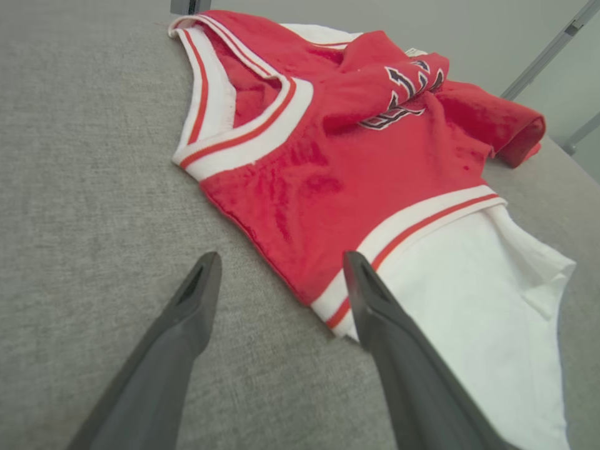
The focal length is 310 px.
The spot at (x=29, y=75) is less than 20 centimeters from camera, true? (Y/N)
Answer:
Y
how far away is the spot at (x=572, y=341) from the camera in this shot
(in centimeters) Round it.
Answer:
18 centimeters
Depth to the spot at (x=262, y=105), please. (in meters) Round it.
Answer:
0.16 meters
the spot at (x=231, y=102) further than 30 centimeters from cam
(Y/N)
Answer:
N
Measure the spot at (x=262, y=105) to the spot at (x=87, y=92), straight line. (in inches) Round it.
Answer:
3 inches
